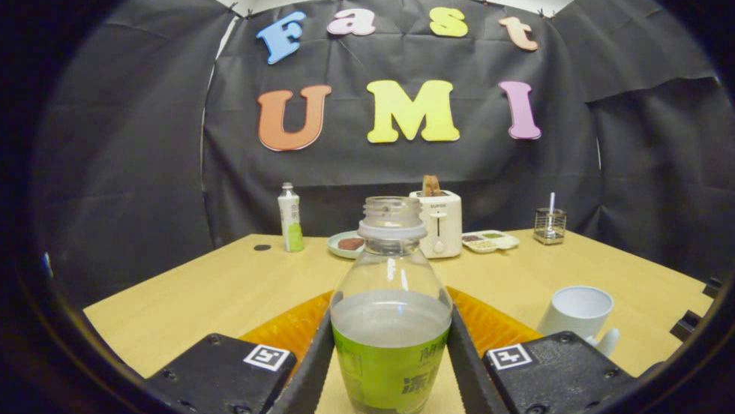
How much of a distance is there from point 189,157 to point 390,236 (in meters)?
1.02

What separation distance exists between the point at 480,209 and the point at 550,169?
378 millimetres

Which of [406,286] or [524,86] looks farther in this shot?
[524,86]

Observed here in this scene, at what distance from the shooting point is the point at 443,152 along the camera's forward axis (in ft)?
2.60

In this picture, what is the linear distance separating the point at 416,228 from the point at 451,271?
412 millimetres

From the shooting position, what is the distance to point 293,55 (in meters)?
0.81

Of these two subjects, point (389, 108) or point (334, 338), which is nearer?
point (334, 338)

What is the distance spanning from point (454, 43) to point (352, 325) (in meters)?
1.14

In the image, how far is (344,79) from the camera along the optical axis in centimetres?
80.6

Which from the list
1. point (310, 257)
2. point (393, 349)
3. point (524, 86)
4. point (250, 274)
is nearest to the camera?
point (393, 349)

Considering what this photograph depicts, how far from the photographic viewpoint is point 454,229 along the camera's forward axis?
0.51 m

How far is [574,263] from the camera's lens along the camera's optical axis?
372 mm

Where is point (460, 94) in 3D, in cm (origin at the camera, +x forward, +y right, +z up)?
(77.1, 34.4, 48.7)

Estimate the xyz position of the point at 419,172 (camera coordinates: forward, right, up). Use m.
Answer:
(0.804, 0.177, 0.136)

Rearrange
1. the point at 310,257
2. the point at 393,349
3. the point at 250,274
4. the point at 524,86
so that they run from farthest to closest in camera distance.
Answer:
the point at 524,86, the point at 310,257, the point at 250,274, the point at 393,349

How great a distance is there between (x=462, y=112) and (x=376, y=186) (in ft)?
1.47

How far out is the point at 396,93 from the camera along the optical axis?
0.79 m

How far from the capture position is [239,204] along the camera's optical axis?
876mm

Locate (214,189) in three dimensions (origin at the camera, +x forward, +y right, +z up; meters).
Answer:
(0.855, -0.644, 0.073)

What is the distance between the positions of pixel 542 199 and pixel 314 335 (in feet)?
3.22

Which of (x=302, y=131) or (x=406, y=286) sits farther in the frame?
(x=302, y=131)

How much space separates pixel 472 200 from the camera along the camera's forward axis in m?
0.80

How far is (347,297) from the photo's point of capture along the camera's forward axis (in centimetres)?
10.4
